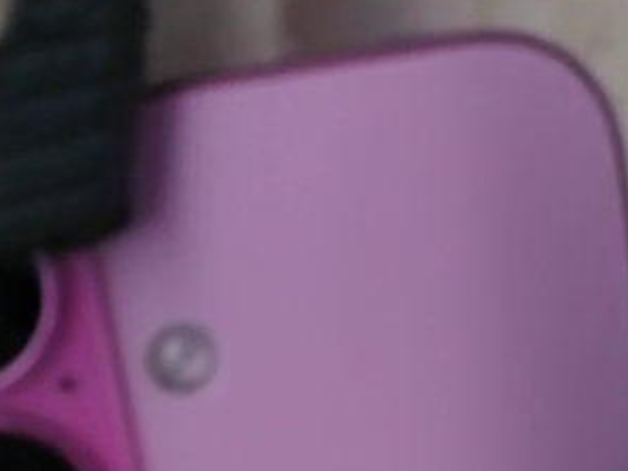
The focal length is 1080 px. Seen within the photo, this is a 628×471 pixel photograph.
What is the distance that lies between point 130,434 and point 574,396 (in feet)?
0.12

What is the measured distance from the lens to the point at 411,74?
3.44 inches

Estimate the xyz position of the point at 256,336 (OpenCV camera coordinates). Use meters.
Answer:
(-0.005, 0.008, 0.086)

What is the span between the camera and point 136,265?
0.275 ft

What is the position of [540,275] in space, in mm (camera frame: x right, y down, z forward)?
(19, 3, 89)

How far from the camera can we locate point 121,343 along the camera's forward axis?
3.31 inches

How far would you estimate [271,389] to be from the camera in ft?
0.28

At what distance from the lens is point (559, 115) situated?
0.294 ft

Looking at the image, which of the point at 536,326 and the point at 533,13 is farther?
the point at 533,13

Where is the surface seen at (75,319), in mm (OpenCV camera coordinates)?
(-19, 7, 83)

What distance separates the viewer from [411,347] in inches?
3.45

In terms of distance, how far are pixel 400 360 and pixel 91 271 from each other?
2.6 centimetres

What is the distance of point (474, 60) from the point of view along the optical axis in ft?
0.29

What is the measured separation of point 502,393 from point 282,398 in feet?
0.06

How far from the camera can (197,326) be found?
0.279ft

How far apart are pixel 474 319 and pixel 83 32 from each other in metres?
0.04

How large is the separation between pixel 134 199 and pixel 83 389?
0.051 feet

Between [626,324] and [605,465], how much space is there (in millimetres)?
13

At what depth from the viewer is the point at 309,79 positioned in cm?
8.6

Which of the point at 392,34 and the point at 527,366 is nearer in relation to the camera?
the point at 527,366

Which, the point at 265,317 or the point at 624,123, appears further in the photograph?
the point at 624,123
